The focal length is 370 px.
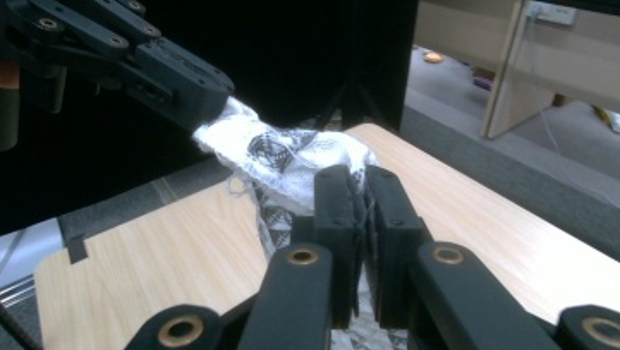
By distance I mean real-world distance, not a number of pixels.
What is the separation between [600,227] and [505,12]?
0.909 meters

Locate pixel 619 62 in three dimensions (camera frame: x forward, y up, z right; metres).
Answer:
(1.274, 0.395, 1.086)

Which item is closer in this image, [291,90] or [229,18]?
[229,18]

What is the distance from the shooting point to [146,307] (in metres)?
0.438

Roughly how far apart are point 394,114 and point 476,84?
997 mm

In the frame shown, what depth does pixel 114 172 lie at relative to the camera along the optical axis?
51.82 inches

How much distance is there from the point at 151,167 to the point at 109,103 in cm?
28.3

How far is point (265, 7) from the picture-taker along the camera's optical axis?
126.5 cm

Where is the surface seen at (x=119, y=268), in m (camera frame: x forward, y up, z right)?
(0.484, -0.120, -0.245)

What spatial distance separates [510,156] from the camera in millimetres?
1681

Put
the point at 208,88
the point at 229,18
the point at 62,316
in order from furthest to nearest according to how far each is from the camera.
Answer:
the point at 229,18 → the point at 62,316 → the point at 208,88

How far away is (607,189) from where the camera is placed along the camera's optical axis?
1484 mm

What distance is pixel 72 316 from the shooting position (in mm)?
434

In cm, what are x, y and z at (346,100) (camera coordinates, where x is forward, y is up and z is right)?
(166.6, 33.5, 16.2)

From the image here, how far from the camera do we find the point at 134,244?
0.516m

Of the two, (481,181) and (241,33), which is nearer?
(241,33)

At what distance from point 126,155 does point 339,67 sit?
89.2 cm

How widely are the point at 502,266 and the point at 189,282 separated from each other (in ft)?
1.273

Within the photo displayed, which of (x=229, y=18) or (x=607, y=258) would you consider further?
(x=229, y=18)

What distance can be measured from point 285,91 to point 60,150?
79.2 centimetres

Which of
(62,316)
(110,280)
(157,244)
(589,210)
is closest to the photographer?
(62,316)

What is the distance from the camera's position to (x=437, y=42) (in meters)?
1.827

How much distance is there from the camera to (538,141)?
176.5 cm
